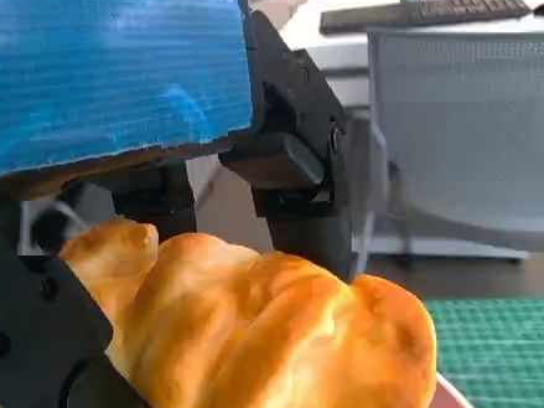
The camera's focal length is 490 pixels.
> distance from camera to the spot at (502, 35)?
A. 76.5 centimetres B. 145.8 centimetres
A. 76.5 centimetres
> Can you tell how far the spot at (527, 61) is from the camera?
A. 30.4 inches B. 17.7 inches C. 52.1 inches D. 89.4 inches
A. 30.4 inches
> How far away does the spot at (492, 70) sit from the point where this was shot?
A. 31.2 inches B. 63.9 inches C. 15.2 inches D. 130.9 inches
A. 31.2 inches
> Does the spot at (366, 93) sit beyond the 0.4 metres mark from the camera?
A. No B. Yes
B. Yes
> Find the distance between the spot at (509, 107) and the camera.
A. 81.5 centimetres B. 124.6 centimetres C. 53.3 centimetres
A. 81.5 centimetres
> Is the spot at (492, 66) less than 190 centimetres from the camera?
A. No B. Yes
B. Yes
